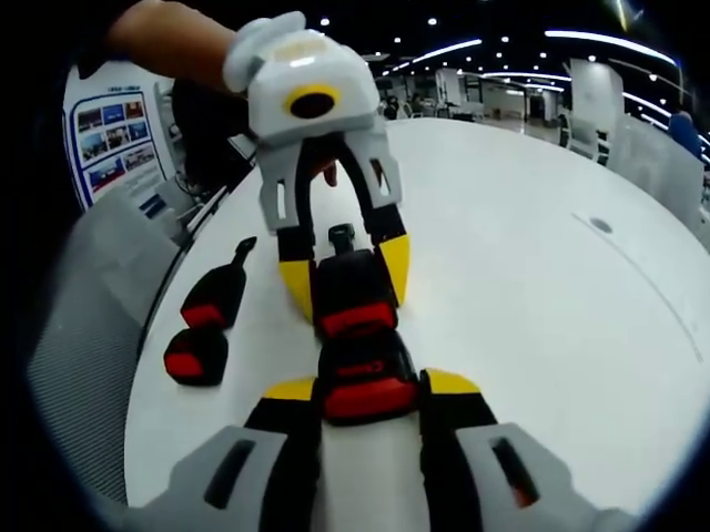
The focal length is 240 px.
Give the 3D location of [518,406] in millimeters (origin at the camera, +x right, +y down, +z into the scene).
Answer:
(87, 75, 93)

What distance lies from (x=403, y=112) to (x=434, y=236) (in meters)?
5.35

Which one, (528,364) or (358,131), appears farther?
(358,131)

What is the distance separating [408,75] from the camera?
4.30 meters

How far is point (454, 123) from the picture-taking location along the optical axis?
97.0 cm

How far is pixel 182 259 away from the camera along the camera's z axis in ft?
1.00

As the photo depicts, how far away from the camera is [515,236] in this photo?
20.6cm

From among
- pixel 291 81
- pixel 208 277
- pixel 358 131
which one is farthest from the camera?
pixel 208 277

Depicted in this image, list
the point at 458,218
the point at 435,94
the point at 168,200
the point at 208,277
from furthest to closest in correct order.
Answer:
the point at 435,94, the point at 168,200, the point at 458,218, the point at 208,277

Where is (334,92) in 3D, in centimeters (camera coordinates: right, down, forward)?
(-1.4, -9.0, 9.1)

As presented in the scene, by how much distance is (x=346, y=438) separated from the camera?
10.1 cm

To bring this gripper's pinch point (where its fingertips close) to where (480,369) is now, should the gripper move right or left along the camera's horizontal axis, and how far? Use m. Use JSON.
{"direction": "right", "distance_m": 0.066}

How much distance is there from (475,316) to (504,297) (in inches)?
1.24

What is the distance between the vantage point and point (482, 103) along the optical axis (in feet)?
13.09

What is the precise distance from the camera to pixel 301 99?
0.09m

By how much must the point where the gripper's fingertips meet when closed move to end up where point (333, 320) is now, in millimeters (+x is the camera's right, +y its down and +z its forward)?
(-20, -34, 2)

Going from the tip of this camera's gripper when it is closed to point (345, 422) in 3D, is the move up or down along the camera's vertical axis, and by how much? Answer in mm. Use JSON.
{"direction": "down", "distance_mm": 19}

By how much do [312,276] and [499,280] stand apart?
5.72 inches

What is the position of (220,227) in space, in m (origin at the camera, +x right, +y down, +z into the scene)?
(-0.259, -0.080, 0.363)

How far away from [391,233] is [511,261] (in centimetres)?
12.0

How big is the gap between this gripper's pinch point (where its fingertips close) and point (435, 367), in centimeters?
3.9

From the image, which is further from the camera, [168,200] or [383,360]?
[168,200]

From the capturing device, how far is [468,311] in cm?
15.1

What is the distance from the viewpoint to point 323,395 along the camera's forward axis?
0.315ft

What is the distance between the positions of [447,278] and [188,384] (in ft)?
0.73

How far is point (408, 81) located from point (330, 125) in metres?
6.48
